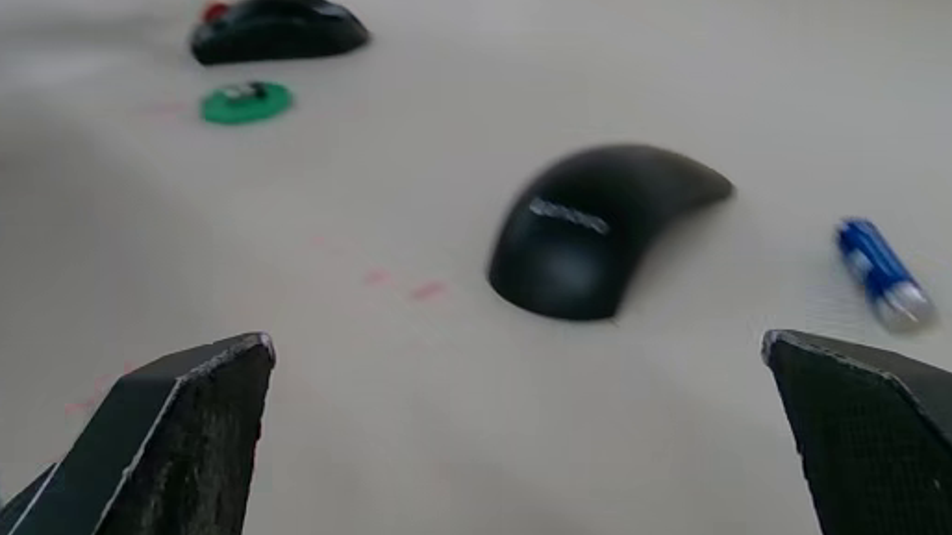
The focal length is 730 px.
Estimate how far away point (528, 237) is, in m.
0.239
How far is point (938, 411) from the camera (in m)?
0.069
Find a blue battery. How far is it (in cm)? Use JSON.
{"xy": [901, 304], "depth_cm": 21.4}
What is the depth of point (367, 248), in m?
0.271
